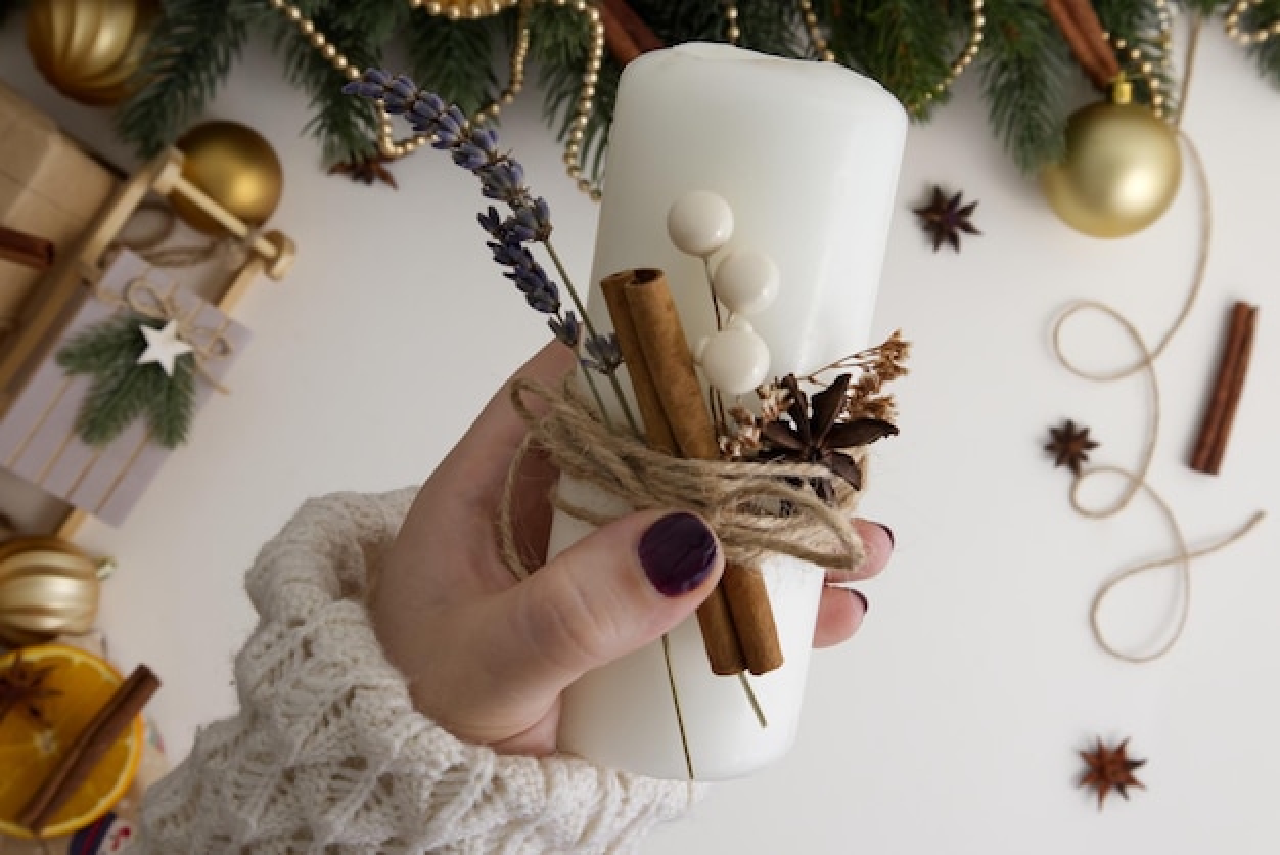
Q: I'm curious how long the cinnamon stick at (692,438) is. [mm] A rough figure will do. Digits only.
A: 84
Q: Give me the width of the cinnamon stick at (692,438), please. [mm] A rough figure will do. Digits only.
A: 12
Q: To grasp the dried lavender sprig at (501,191), what opening width is needed, in mm? A rough figure will do. Digits only.
A: 11
Q: Can you tell how far the jute twine string at (1148,446) is from the camera, in mm? A rough figure will do. Digits only.
A: 676
